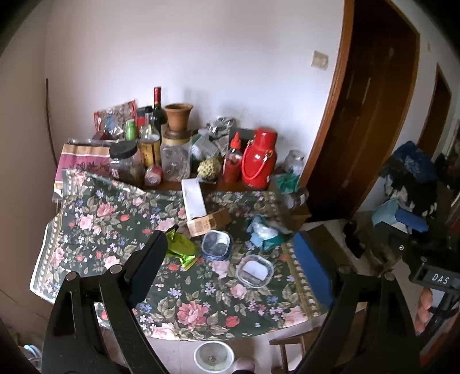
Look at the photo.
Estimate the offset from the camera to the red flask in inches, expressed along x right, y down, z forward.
(3.3, -3.2, 19.9)

